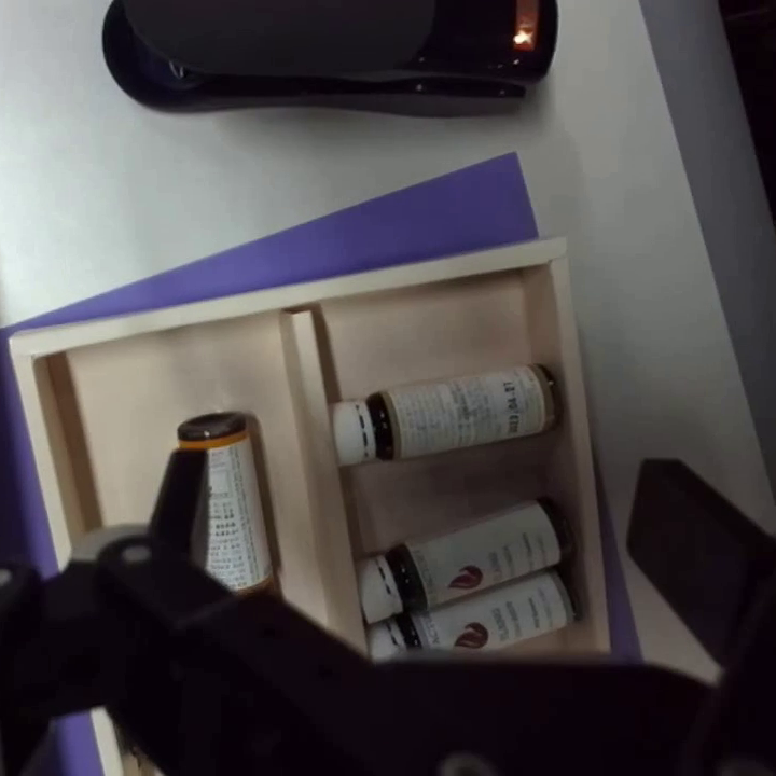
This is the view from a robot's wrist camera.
Prompt: Let's figure out how wide the bottle at [428, 572] is.
A) 2.1 centimetres
B) 1.1 centimetres
C) 4.2 centimetres
Response: A)

Prompt: Measure the bottle at [428, 572] for me, longest side.
A) 7.7 centimetres
B) 4.6 centimetres
C) 2.8 centimetres
D) 12.9 centimetres
Response: A)

